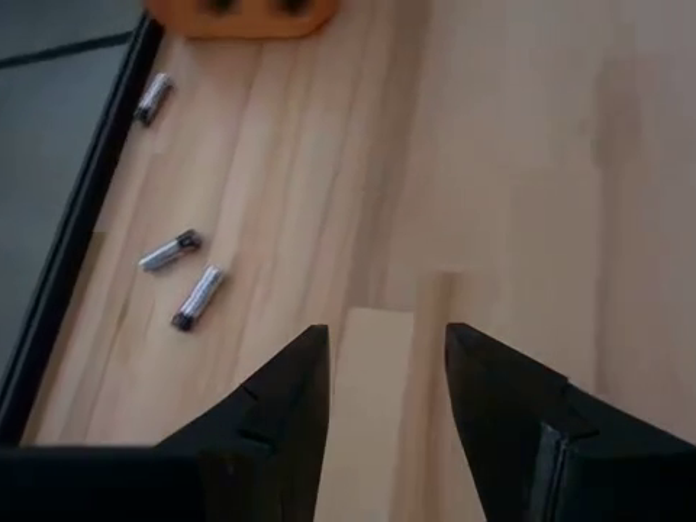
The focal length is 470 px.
(1) Check whether the point at (195, 55) lies at a greater depth than the point at (512, 361).
Solution: Yep
(2) Can you tell how far the point at (96, 371) is from the camera? Measure in centimeters.
Solution: Its depth is about 34.5 centimeters.
(3) I'd like the distance from the camera to the point at (371, 206). Measure in centimeters.
Solution: Somewhere near 30.7 centimeters.
